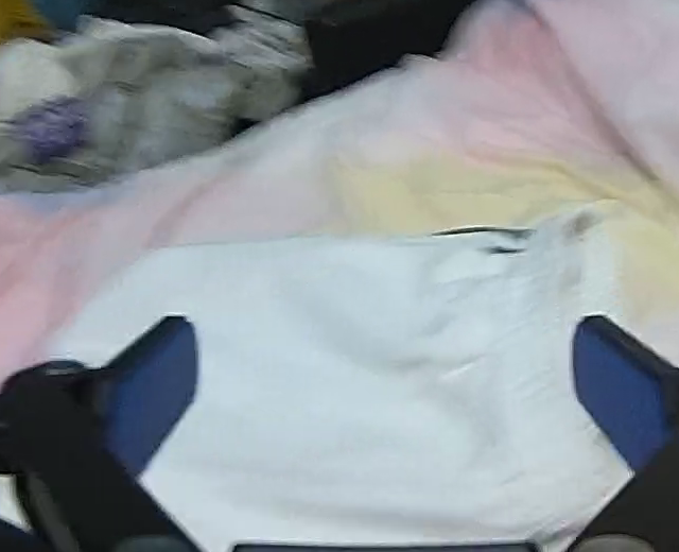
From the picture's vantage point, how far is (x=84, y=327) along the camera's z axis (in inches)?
19.11

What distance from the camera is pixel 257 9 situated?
62.34 inches

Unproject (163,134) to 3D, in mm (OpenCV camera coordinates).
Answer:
(-276, -216, 1199)

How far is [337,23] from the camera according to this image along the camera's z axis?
1098 mm

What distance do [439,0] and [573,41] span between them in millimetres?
491

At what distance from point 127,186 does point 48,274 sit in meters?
0.14

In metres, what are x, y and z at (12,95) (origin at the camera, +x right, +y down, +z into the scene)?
(-0.516, -0.267, 1.137)

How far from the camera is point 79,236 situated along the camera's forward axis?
66.7cm

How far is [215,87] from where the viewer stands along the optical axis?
122.7 cm

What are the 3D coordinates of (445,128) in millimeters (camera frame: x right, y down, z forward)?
(95, -131, 695)

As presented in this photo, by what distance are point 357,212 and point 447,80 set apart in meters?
0.22

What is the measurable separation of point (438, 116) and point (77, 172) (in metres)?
0.68

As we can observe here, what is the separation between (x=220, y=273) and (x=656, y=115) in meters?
0.34

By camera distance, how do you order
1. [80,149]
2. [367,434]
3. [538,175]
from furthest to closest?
1. [80,149]
2. [538,175]
3. [367,434]

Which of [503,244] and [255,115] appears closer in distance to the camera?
[503,244]

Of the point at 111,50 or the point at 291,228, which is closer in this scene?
the point at 291,228

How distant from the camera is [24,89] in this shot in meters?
1.14

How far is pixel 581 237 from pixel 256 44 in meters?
1.10

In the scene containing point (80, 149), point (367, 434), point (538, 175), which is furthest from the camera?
point (80, 149)

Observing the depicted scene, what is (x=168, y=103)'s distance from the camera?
119.8 cm

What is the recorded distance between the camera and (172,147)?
1208mm

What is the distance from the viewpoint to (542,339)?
14.08 inches
